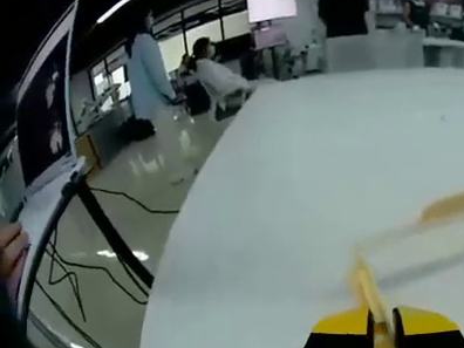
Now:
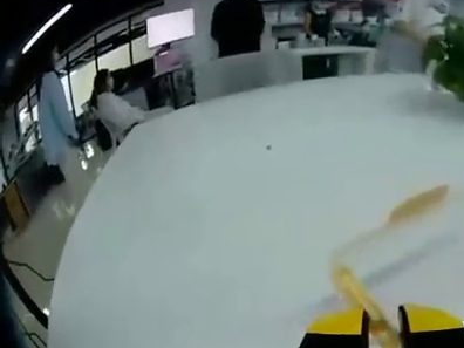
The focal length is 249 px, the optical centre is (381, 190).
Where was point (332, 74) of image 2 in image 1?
[434, 64]
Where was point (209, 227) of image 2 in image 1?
[416, 170]
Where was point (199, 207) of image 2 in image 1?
[396, 154]
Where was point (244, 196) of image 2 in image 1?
[439, 150]
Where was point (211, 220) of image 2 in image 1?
[416, 165]
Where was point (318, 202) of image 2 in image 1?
out of view
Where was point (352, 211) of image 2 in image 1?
out of view
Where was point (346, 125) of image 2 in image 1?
out of view
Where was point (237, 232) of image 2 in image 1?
[447, 176]
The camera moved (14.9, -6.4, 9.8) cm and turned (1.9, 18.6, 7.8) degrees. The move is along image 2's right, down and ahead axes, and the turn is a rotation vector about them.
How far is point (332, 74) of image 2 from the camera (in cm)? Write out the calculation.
Match in image 1: (434, 64)
Lens distortion: too large to triangulate
Estimated depth ~ 354.3 cm
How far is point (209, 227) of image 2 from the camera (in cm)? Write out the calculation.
Match in image 1: (416, 170)
Lens distortion: too large to triangulate
Estimated depth ~ 25.7 cm
